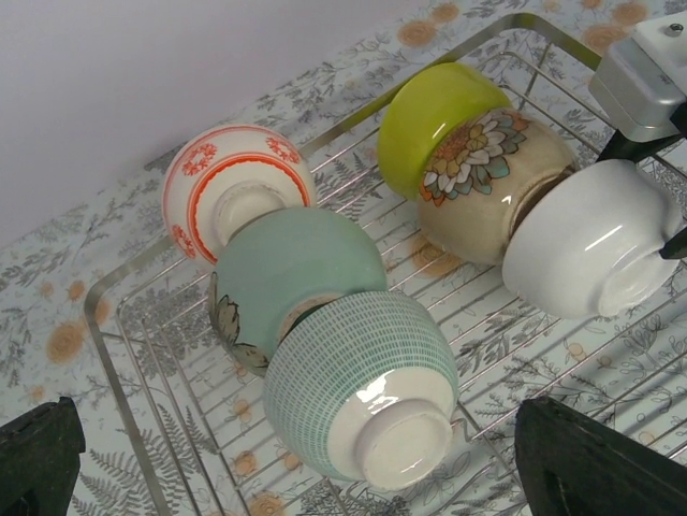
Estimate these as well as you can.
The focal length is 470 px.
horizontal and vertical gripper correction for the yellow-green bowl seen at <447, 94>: 10.9 centimeters right, then 3.7 centimeters up
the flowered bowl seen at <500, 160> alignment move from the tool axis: 13.1 centimeters right, then 0.3 centimeters up
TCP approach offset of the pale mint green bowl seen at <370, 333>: 11.8 centimeters
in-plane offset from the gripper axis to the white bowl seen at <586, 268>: 17.1 centimeters right, then 4.8 centimeters down
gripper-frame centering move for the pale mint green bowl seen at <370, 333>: 3.8 centimeters right, then 5.8 centimeters down
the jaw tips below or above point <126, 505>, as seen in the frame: above
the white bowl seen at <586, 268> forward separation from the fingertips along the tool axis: 17.1 centimeters
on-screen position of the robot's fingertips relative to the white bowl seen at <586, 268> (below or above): below
